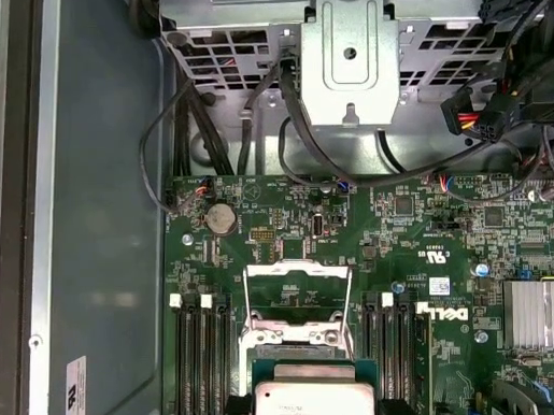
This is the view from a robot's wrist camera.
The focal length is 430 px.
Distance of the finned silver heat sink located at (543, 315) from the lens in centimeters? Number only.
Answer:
26.2
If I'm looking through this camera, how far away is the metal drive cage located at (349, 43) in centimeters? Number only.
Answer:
21.5
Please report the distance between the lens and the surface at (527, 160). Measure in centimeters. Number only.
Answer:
28.0
